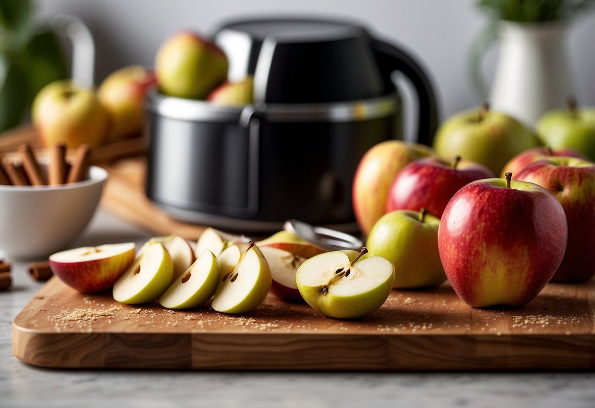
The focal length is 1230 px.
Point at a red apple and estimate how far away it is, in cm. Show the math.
Pixel: (501, 241)
Edges: (459, 296), (542, 187)
Size in the image = √((542 - 459)² + (296 - 187)²) = 137 px
Actual size ≈ 9.3 cm
Distance from the camera = focal length · actual size / size in the image = 1230 · 9.3 / 137 = 83.5 cm
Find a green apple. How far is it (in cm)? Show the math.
Pixel: (483, 137)
Edges: (436, 136), (537, 140)
Size in the image = √((537 - 436)² + (140 - 136)²) = 101 px
Actual size ≈ 8.5 cm
Distance from the camera = focal length · actual size / size in the image = 1230 · 8.5 / 101 = 103.5 cm
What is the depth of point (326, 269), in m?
0.842
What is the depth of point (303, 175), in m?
1.011
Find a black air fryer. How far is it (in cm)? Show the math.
Pixel: (282, 128)
Edges: (148, 197), (410, 59)
Size in the image = √((410 - 148)² + (197 - 59)²) = 296 px
Actual size ≈ 24.6 cm
Distance from the camera = focal length · actual size / size in the image = 1230 · 24.6 / 296 = 102.2 cm
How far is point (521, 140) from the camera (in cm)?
102.8
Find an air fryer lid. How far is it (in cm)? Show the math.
Pixel: (302, 59)
Edges: (215, 39), (393, 89)
Size in the image = √((393 - 215)² + (89 - 39)²) = 185 px
Actual size ≈ 15.4 cm
Distance from the camera = focal length · actual size / size in the image = 1230 · 15.4 / 185 = 102.4 cm
